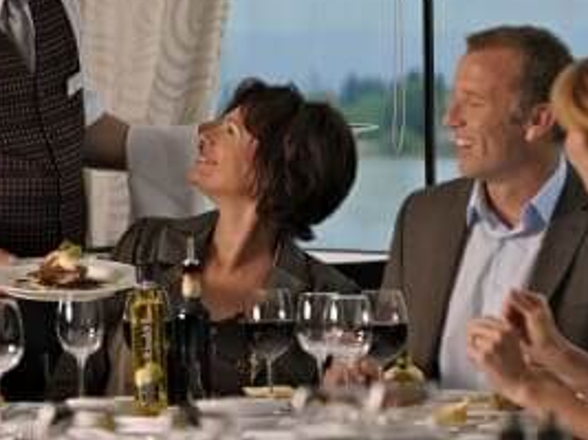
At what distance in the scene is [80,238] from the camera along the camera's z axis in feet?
19.6

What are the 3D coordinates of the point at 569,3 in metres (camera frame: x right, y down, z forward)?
(0.97, -0.77, 8.53)

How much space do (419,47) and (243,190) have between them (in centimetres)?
371

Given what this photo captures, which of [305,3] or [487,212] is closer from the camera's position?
[487,212]

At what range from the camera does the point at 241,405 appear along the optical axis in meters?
4.32

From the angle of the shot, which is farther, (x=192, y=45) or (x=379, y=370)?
(x=192, y=45)

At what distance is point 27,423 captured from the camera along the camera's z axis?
4159 mm

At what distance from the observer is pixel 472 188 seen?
486 cm

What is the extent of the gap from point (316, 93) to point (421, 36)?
0.79 meters

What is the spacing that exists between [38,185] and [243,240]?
0.85 m

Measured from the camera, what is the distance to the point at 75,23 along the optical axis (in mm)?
6019

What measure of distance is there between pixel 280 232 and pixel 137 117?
158 inches

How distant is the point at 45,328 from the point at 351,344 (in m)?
1.17

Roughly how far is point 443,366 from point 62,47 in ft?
5.25

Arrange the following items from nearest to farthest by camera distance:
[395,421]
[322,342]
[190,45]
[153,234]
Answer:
1. [395,421]
2. [322,342]
3. [153,234]
4. [190,45]

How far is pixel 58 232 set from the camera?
5843 mm

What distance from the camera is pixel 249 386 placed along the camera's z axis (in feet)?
16.0

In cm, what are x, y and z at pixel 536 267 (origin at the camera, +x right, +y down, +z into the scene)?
(46, 9, 460)

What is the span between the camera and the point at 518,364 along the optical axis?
3.66 meters

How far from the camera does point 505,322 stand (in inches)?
147

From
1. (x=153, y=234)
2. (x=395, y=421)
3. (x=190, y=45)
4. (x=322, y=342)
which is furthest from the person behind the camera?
(x=190, y=45)

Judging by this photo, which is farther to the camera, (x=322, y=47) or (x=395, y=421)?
(x=322, y=47)

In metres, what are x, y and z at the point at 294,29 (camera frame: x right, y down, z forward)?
(0.00, -0.74, 9.38)
